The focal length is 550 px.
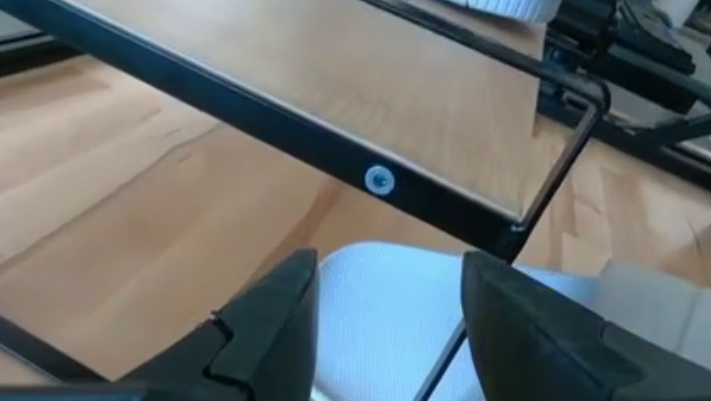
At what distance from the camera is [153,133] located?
38.8cm

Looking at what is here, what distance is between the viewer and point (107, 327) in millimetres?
254

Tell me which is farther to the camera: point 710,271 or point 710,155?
point 710,155

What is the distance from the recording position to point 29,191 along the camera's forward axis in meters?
0.307

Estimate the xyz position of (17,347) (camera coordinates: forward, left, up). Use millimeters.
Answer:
(231, 144, -62)

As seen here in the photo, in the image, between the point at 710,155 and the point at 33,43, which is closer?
the point at 33,43

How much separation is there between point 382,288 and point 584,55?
1.678ft

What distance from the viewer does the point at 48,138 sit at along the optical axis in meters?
0.347

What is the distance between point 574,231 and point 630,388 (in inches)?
17.40

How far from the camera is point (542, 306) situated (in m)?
0.080

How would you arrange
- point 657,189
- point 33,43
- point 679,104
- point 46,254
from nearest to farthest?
point 46,254, point 33,43, point 657,189, point 679,104

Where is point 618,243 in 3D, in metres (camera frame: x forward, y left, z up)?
(0.481, -0.227, -0.037)

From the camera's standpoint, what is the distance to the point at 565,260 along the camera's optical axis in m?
0.428

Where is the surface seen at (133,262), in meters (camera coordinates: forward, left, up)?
(0.291, 0.118, -0.033)

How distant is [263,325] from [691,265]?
1.710 ft

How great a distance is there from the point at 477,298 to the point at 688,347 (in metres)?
0.140

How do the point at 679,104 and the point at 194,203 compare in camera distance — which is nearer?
the point at 194,203

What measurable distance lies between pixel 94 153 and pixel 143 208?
0.060 meters

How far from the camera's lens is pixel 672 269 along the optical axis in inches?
18.75

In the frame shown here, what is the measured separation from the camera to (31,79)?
0.395 m

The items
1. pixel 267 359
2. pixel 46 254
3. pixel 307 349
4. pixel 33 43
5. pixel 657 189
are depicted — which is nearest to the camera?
pixel 267 359

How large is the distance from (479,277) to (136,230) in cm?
26.1

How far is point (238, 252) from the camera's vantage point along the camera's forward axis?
0.321 meters
